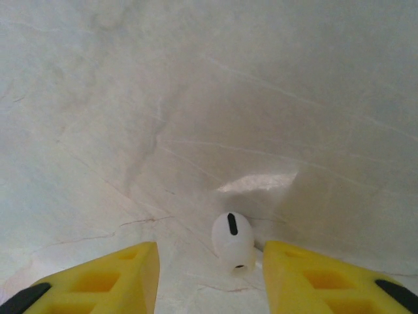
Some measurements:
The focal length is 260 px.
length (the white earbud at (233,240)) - 2.3 cm
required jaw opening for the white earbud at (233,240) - 1.5 cm
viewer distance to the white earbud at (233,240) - 9.0 cm
